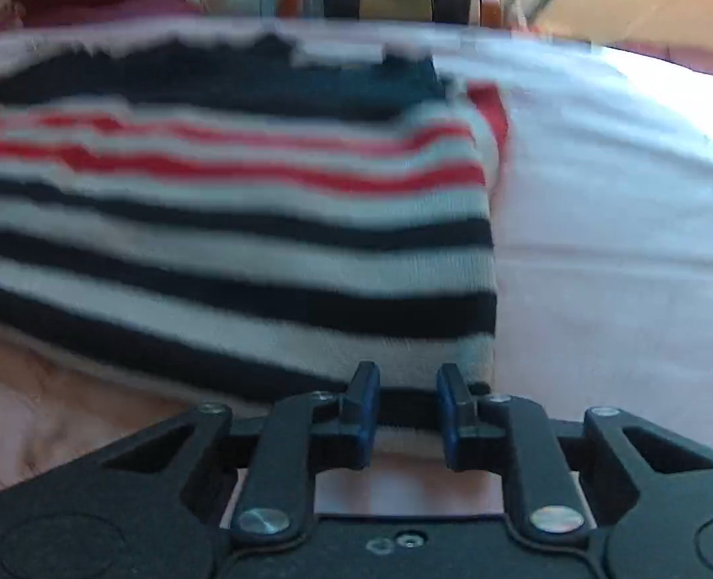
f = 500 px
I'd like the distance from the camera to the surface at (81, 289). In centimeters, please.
The camera is 18 cm from the surface at (81, 289).
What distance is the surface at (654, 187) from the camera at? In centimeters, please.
Depth: 25 cm.
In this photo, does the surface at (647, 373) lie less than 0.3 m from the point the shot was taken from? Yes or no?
yes
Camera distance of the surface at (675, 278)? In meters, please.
That's 0.20 m.
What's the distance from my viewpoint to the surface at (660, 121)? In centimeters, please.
30 cm.
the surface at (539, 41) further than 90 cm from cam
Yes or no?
no
